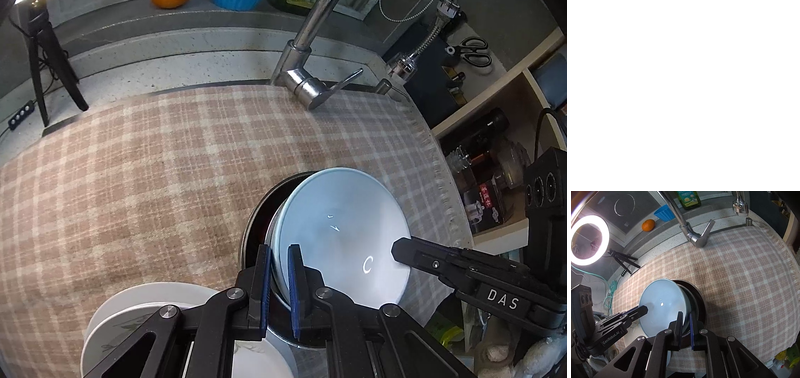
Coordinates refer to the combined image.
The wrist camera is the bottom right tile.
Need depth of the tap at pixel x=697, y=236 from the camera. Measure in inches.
8.8 in.

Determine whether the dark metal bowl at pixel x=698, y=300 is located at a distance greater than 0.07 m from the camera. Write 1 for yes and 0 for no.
1

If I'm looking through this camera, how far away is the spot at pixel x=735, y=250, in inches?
8.4 in.

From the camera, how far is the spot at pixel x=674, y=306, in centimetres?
15.9 cm.

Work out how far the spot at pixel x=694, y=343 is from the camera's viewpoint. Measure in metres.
0.067 m.

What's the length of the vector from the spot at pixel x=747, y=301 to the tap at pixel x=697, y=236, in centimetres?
22.1 cm.

